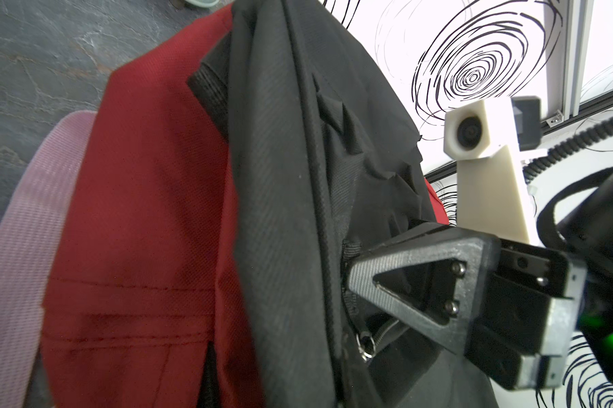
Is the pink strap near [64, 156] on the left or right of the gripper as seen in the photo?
Left.
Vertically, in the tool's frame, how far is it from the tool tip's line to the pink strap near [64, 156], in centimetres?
5.3cm up.
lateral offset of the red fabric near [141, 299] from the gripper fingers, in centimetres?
7.6cm to the left.
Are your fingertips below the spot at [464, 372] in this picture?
No.
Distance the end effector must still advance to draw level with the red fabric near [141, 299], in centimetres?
0.5cm.
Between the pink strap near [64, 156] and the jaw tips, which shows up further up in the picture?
The pink strap near [64, 156].
